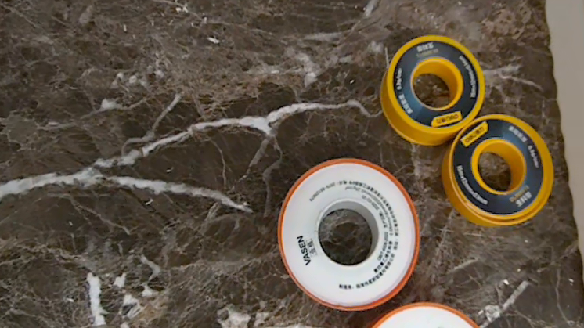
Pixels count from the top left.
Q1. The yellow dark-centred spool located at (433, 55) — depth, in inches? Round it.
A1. around 12 in

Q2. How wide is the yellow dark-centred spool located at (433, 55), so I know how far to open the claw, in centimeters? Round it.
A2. around 6 cm

